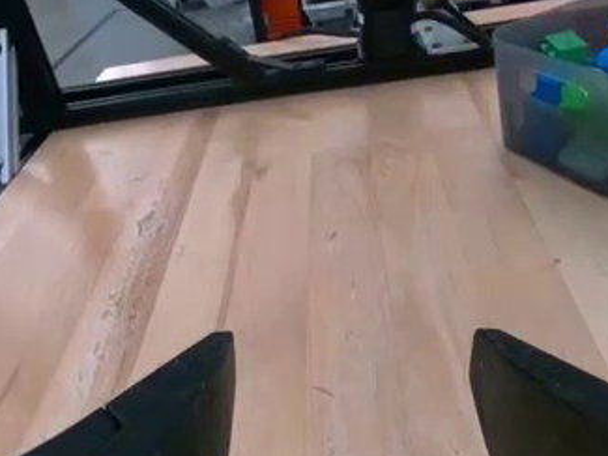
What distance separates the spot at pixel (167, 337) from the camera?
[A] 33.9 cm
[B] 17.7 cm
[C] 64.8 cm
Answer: [A]
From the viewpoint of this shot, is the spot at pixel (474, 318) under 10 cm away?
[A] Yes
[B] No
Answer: [B]
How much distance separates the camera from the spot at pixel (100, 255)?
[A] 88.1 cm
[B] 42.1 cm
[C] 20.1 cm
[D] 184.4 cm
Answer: [B]
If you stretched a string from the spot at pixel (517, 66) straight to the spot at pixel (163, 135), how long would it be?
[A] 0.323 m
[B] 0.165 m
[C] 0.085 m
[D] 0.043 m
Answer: [A]
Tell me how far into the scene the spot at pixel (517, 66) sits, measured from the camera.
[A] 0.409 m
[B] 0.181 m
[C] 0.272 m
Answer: [A]
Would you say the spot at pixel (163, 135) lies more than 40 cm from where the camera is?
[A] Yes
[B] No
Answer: [A]
